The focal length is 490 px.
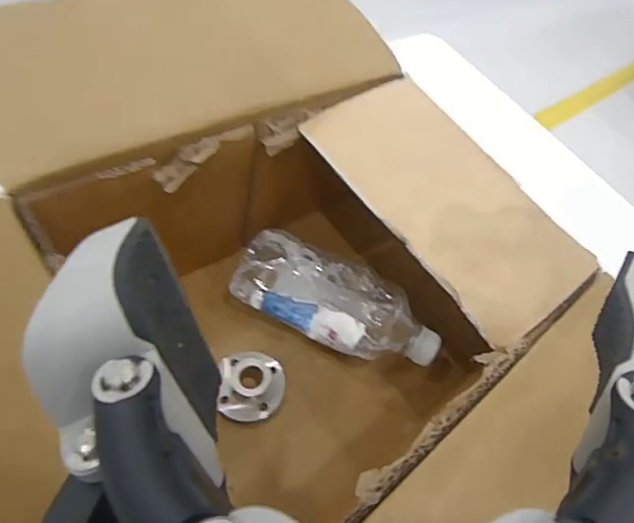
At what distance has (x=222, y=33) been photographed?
0.353 m

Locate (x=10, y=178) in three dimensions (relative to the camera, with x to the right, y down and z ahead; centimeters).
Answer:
(-16.1, -4.4, 27.1)

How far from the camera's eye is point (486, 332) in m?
0.298

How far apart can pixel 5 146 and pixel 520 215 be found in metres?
0.330

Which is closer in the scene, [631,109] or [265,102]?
[265,102]

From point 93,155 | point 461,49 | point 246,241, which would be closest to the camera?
point 93,155

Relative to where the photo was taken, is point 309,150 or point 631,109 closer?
point 309,150

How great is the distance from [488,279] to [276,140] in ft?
0.607

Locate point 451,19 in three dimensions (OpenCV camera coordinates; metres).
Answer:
(0.613, -1.123, 2.109)

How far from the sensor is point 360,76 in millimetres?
385

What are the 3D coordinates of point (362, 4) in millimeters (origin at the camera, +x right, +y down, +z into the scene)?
(187, -1103, 1994)

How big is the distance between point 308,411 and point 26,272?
234mm

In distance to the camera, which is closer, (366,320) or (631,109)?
(366,320)

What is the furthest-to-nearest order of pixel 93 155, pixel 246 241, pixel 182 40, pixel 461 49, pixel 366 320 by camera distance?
1. pixel 461 49
2. pixel 246 241
3. pixel 366 320
4. pixel 182 40
5. pixel 93 155

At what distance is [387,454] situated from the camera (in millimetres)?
392

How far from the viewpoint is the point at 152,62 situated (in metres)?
0.325

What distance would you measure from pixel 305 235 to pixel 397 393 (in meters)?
0.176

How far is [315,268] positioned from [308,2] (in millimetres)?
226

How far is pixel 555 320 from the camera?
0.302 metres

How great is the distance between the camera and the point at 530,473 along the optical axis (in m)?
0.235

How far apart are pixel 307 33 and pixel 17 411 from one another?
0.321m

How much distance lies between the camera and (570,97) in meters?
1.947

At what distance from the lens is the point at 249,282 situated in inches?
16.29
